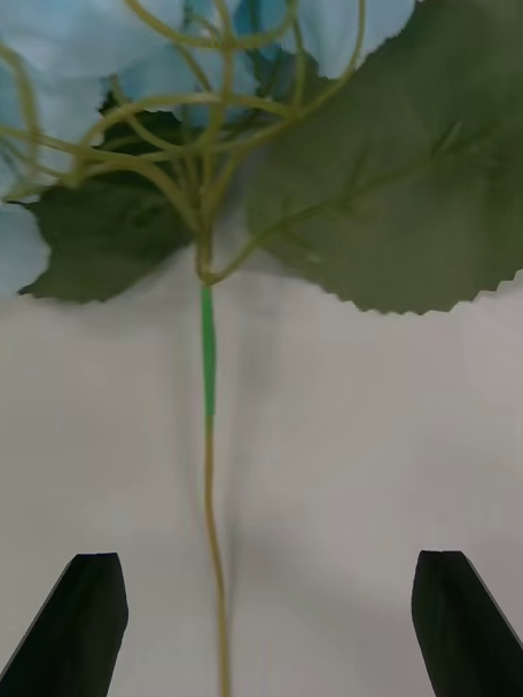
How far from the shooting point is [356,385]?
0.496 ft

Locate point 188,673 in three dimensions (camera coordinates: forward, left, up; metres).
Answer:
(0.181, 0.029, -0.131)

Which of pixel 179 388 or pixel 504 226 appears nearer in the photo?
pixel 504 226

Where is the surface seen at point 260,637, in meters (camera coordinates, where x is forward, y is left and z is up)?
(0.173, 0.000, -0.111)

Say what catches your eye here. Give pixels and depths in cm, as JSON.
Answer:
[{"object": "big serrated green leaves", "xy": [391, 193], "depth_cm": 13.6}]

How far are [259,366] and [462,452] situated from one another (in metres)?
0.073

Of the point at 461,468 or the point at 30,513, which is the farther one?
the point at 30,513

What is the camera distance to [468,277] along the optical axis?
0.459 feet

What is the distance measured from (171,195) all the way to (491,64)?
0.102 m

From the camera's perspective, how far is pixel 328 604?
0.547 feet

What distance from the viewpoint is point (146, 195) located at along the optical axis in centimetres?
14.9

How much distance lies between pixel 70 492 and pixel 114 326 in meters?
0.069

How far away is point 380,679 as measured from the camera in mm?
169

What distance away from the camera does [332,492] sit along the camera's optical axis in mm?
159

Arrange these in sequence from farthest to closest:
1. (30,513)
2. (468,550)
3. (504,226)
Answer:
(30,513)
(468,550)
(504,226)

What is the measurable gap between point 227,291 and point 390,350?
0.188 feet

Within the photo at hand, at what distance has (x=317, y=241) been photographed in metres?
0.144

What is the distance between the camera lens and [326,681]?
0.566 feet
